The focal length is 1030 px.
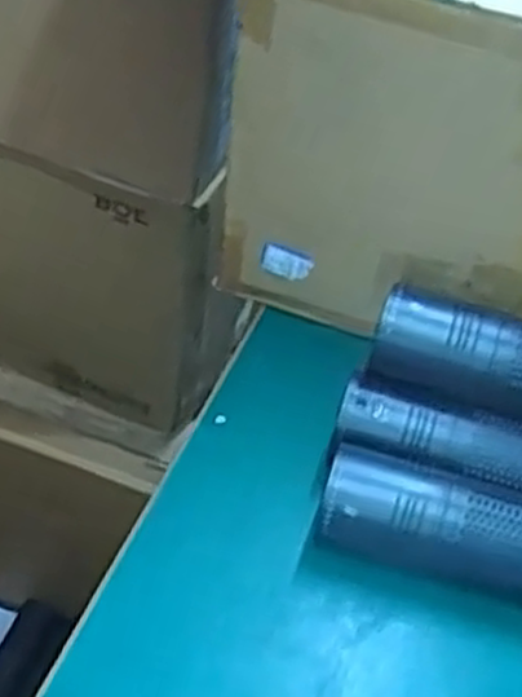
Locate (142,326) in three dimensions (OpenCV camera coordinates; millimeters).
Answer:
(-149, -27, 1306)

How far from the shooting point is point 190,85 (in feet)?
3.397

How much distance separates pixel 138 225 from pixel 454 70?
27.40 inches

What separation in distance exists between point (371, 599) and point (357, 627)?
0.77 inches

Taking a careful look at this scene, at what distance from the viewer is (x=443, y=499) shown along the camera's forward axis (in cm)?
56.0

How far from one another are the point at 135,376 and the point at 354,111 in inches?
31.89

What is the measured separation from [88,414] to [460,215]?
91.8 cm

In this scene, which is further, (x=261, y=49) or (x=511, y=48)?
(x=261, y=49)

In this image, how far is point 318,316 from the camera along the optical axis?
70.5cm

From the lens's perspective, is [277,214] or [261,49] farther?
[277,214]

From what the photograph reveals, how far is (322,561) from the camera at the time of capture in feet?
1.868

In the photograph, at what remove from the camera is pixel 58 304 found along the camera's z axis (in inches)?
52.55

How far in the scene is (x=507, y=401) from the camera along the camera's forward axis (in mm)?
591

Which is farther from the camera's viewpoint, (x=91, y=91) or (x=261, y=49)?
(x=91, y=91)

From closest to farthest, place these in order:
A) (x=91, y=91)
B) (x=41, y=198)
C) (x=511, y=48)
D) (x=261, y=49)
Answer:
(x=511, y=48)
(x=261, y=49)
(x=91, y=91)
(x=41, y=198)

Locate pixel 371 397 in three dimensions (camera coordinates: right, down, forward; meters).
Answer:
(0.064, 0.029, 0.602)

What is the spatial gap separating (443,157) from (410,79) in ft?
0.162

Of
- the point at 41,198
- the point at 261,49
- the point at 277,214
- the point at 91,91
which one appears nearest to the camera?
the point at 261,49

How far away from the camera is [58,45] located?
1.085 meters

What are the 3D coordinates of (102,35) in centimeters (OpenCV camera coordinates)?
(-15.7, -30.6, 104.6)

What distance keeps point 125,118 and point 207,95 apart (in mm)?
121

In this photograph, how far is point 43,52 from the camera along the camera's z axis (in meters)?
1.102

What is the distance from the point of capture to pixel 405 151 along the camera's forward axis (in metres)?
0.610
